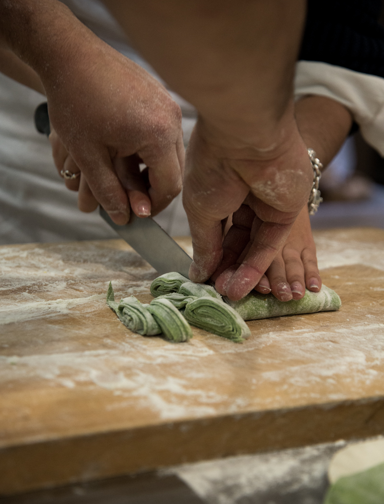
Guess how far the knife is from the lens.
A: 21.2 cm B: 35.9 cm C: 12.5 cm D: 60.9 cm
D
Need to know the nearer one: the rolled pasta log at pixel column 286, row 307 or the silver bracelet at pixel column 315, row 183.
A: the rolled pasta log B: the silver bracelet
A
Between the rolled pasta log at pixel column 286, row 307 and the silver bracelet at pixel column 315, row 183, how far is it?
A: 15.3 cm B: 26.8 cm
A
